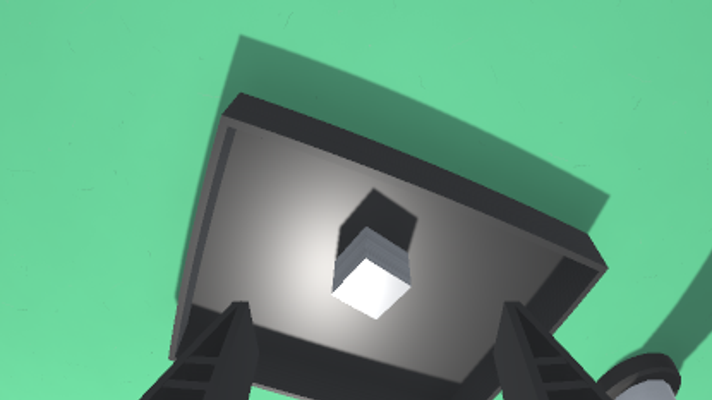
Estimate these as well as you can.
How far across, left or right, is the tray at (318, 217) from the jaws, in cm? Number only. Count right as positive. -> -3.3
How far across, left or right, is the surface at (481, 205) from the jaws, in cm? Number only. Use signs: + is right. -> +5.6
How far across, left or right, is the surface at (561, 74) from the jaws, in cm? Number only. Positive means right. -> +10.0
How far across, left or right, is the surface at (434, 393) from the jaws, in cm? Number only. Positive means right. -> +5.3
